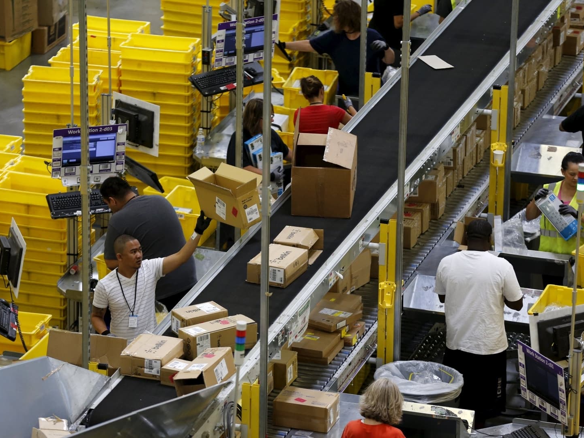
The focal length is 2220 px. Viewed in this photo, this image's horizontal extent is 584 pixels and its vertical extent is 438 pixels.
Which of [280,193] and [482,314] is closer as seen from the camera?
[482,314]

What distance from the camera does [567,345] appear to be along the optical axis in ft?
39.1

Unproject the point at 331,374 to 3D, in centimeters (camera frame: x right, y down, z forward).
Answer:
(23, 89, 1265)

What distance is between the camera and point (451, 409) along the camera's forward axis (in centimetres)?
1169

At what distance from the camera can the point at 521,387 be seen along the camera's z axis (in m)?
11.9

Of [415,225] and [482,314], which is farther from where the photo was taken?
[415,225]

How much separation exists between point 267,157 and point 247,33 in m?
8.86

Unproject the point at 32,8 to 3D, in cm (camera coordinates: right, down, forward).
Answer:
(-322, -261, 2746)

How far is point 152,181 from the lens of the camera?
17.9m

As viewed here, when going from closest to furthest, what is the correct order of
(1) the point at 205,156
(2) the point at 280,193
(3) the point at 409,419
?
(3) the point at 409,419 < (2) the point at 280,193 < (1) the point at 205,156

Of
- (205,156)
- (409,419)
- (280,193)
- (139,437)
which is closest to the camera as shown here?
(139,437)

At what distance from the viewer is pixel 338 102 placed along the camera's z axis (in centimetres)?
1921

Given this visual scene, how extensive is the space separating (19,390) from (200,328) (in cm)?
127

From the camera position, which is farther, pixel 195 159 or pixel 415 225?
pixel 195 159

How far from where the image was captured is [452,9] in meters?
21.0

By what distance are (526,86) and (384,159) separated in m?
5.79

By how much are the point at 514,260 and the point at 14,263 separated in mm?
3393

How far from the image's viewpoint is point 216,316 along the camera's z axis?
37.3 ft

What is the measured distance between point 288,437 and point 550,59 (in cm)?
1101

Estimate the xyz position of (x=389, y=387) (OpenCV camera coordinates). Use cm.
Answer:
(44, 77, 1010)

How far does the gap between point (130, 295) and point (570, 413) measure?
274 cm

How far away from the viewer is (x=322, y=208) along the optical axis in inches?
525

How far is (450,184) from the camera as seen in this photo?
17.2 metres
